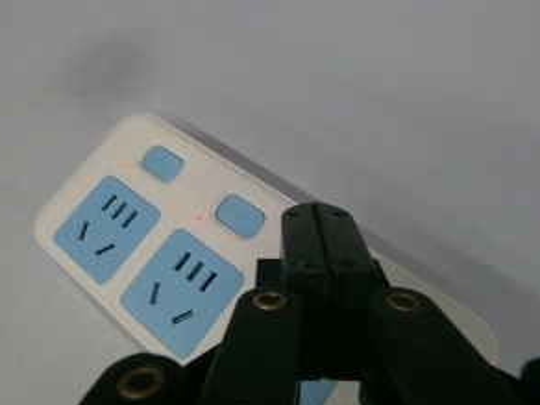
Question: is pixel column 363, row 176 further away than 0.089 metres from cam
A) No
B) Yes
Answer: B

Question: From this vantage point, how far off is pixel column 41, row 139?
A) 0.143 metres
B) 0.218 metres
Answer: B

Question: How far is pixel column 235, row 37 from where the picture was taken?
A) 0.217 metres
B) 0.068 metres
C) 0.038 metres
D) 0.122 metres
Answer: A

Question: Give me the direct distance from pixel column 363, row 176 to pixel column 256, row 8.
A) 0.511 metres
B) 0.246 metres
C) 0.119 metres
Answer: C

Question: Estimate the true distance between pixel column 322, row 391 and pixel column 196, row 204.
A) 0.163 metres
B) 0.037 metres
C) 0.077 metres
Answer: C

